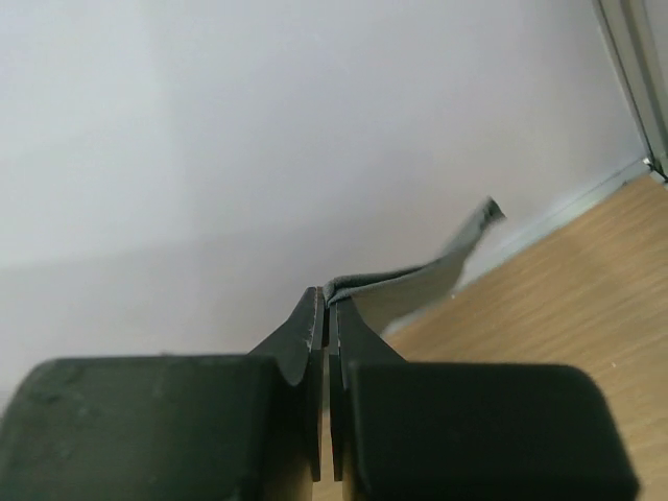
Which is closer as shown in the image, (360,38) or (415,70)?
(360,38)

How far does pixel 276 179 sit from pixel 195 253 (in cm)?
17.1

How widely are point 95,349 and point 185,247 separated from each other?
29.6 centimetres

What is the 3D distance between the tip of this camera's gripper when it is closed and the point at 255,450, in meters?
0.12

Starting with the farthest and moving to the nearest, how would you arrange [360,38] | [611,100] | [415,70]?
[611,100] → [415,70] → [360,38]

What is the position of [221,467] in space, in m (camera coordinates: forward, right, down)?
(0.031, -0.009, 0.016)

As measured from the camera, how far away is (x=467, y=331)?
66.4 centimetres

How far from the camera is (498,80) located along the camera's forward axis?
479 millimetres

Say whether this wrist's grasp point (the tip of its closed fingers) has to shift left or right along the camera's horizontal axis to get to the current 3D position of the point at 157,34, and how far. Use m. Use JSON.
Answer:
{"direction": "left", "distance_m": 0.170}

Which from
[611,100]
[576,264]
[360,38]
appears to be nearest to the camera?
[360,38]

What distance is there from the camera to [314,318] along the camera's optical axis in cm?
11.2

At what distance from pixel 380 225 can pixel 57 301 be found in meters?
0.50

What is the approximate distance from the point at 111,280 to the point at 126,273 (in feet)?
0.09

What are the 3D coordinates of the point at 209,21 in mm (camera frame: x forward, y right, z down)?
(391, -122, -221)

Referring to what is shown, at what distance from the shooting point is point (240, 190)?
52.8 centimetres

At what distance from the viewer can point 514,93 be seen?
1.618 ft

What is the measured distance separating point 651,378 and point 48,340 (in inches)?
34.10

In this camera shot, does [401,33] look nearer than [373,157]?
Yes

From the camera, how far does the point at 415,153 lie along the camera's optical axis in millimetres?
532

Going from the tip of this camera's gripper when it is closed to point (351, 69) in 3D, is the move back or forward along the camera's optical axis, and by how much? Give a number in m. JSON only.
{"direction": "forward", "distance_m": 0.293}

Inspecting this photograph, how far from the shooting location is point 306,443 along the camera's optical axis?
0.208ft

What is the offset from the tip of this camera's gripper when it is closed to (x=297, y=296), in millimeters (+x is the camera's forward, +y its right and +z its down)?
(545, -61, 61)

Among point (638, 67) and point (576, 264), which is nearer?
point (638, 67)

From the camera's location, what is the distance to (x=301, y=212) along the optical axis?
56.8 cm

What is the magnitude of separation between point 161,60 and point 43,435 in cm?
45.6

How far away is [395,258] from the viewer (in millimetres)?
665

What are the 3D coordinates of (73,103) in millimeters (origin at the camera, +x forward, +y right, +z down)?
(423, -274, -153)
